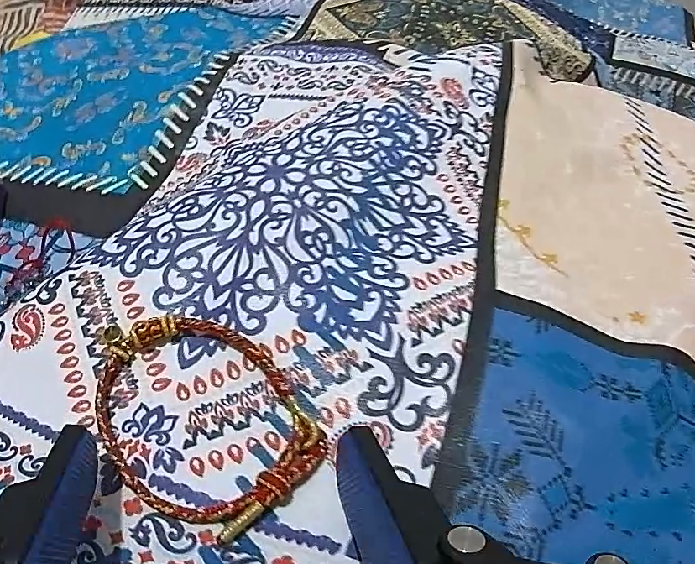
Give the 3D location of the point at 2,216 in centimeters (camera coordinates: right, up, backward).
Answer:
(-17.8, 3.7, -22.6)

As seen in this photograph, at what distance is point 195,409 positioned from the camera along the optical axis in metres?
0.132

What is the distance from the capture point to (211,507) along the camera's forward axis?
11.1cm

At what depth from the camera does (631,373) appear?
14.7 cm

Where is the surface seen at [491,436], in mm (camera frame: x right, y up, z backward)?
(40, -40, -131)

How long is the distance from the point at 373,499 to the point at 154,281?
0.099m

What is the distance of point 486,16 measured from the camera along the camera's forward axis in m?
0.404

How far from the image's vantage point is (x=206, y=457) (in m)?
0.122

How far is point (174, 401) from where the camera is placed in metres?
0.133

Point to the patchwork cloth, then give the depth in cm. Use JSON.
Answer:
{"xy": [604, 225], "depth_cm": 20.6}

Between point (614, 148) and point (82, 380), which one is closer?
point (82, 380)

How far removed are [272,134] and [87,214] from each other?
3.87 inches

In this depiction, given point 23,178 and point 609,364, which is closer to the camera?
point 609,364

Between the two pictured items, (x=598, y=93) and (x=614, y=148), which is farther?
(x=598, y=93)

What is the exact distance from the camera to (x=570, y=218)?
204 mm

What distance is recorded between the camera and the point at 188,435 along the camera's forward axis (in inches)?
4.98

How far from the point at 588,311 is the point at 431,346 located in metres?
0.063

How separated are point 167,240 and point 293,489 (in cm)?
9.1
